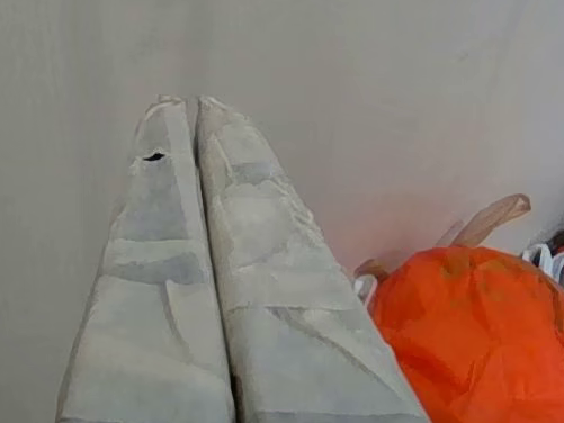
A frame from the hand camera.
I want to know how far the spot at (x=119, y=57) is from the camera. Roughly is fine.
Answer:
38 centimetres
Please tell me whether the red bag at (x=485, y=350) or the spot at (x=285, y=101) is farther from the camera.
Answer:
the red bag at (x=485, y=350)
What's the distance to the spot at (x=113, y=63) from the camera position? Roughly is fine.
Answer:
38 centimetres
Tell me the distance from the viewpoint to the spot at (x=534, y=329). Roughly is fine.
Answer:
65 centimetres
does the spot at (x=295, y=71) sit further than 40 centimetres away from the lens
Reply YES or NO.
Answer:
YES
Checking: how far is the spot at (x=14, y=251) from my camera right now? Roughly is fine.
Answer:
42 centimetres
